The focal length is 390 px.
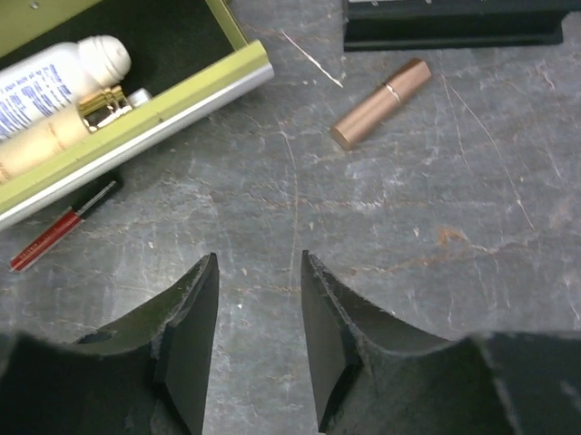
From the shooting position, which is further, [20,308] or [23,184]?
[20,308]

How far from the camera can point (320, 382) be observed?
0.096m

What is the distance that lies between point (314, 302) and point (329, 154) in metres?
0.202

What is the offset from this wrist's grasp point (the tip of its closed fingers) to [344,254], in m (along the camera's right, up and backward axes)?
(0.049, -0.009, -0.129)

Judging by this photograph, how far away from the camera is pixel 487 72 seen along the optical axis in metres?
0.300

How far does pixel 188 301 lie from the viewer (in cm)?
9.4

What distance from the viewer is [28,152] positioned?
0.244 m

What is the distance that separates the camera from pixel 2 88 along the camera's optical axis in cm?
24.7

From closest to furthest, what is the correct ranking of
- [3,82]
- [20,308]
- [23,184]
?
[23,184] → [3,82] → [20,308]

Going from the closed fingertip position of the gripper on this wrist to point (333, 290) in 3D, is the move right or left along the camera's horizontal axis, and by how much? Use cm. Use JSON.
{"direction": "right", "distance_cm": 2.3}

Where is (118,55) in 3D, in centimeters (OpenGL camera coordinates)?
(-11.9, 11.2, -26.3)

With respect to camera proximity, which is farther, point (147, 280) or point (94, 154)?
point (147, 280)

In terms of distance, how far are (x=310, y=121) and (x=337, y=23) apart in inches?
3.38

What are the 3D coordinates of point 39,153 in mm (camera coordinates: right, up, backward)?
(-164, 42, -244)

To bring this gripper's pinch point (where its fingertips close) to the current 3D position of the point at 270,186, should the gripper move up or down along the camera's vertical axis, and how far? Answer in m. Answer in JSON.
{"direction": "up", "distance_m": 0.040}

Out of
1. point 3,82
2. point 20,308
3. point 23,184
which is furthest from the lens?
point 20,308

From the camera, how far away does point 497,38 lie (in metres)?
0.298

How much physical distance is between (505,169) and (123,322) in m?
0.281

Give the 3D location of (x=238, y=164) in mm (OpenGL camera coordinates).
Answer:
(-40, 40, -294)

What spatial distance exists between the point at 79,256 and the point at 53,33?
0.181 metres

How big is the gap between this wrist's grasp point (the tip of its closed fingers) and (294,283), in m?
0.131

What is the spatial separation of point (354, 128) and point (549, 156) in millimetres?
139

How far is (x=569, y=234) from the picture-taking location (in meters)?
0.276

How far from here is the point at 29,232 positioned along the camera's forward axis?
0.951 feet

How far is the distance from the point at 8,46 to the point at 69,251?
0.169 m

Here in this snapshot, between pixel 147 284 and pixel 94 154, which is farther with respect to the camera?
pixel 147 284

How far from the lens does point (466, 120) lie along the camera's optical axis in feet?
0.963
